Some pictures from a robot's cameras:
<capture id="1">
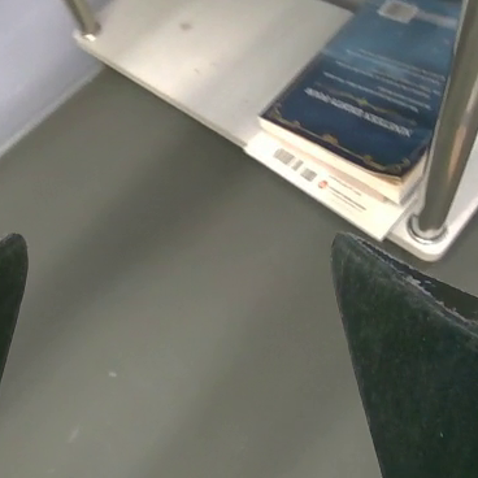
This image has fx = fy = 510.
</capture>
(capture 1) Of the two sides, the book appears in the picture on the right.
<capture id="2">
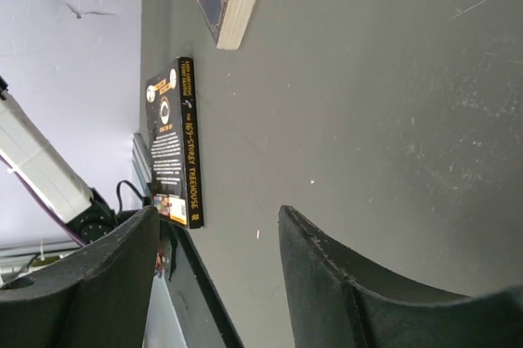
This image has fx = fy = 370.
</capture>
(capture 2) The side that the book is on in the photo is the left.
